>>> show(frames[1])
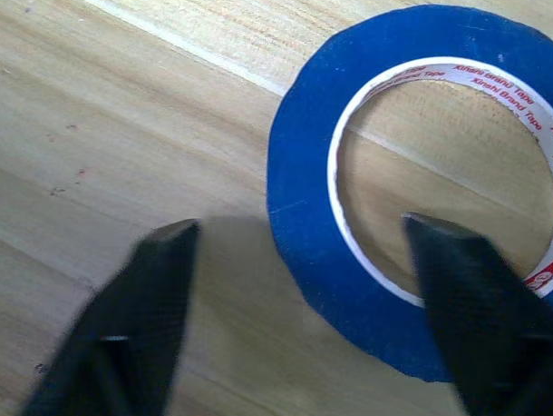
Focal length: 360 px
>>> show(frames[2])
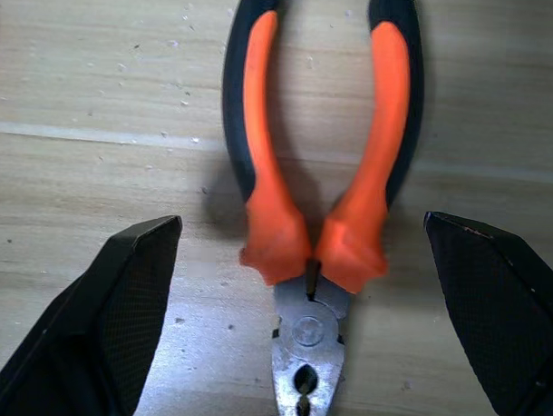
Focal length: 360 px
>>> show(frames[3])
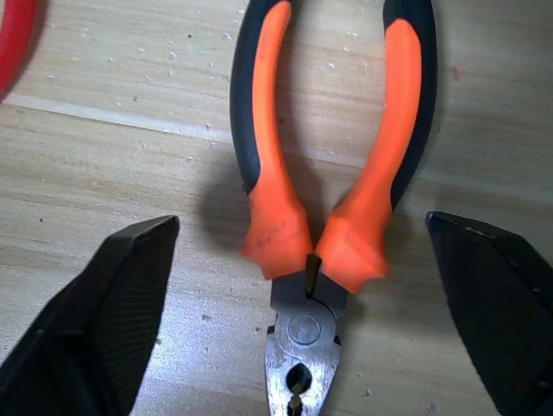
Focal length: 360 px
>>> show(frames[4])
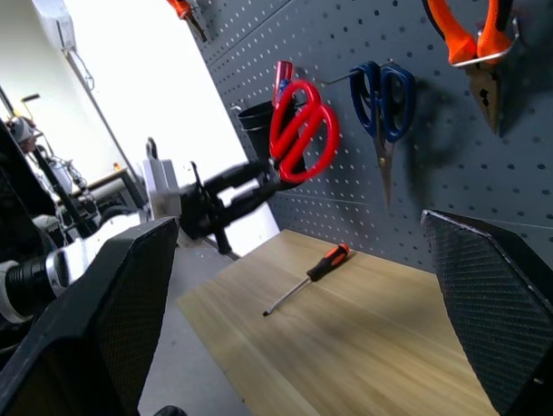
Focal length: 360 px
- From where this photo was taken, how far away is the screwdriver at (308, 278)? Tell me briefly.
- Depth: 0.596 meters.
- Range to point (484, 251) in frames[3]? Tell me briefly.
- 0.076 meters.
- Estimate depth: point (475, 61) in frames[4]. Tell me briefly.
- Depth: 0.257 meters.
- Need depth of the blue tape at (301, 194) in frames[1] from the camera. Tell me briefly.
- Approximately 0.102 meters.
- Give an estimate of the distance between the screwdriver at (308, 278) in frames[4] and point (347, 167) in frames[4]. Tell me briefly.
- roughly 0.200 meters
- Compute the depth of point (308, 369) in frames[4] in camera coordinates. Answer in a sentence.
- It's roughly 0.424 meters from the lens.
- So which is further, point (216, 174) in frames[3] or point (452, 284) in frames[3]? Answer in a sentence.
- It's point (216, 174) in frames[3].
